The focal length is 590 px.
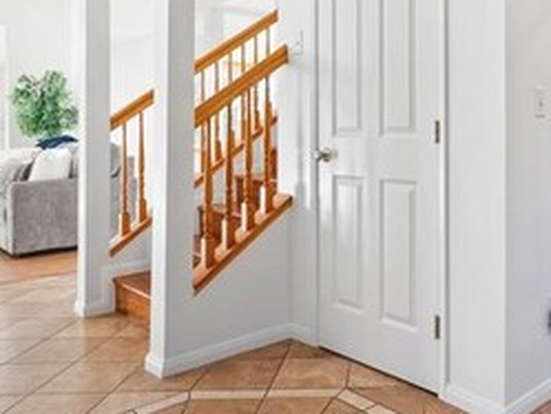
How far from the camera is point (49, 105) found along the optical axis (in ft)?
26.0

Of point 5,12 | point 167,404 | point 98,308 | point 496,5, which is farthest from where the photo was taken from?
point 5,12

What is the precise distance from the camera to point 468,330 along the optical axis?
7.39 feet

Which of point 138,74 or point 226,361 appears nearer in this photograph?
point 226,361

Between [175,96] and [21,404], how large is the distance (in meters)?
1.35

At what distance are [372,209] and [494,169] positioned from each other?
2.38 ft

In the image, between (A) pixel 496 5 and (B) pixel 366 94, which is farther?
(B) pixel 366 94

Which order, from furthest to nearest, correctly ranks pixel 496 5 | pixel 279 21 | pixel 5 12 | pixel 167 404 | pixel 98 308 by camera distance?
pixel 5 12
pixel 98 308
pixel 279 21
pixel 167 404
pixel 496 5

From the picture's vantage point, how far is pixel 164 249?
2.87 meters

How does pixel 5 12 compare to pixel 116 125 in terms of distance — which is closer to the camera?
pixel 116 125

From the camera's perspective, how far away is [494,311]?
2126mm

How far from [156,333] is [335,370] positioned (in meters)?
0.82

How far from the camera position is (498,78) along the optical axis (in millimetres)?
1989

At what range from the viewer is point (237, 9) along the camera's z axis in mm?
6243

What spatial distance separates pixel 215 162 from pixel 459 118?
6.25ft

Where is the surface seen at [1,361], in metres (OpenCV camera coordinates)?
(-1.18, 0.67, 3.25)

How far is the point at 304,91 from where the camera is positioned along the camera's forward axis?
118 inches

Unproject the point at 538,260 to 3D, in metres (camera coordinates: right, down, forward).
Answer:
(1.04, 0.22, 2.20)

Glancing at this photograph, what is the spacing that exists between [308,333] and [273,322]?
0.19 meters

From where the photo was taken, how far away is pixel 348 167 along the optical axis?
2.79 m

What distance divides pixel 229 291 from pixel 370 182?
89 centimetres

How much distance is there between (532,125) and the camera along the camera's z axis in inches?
82.5

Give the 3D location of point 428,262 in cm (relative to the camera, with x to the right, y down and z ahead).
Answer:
(65, 23, 243)
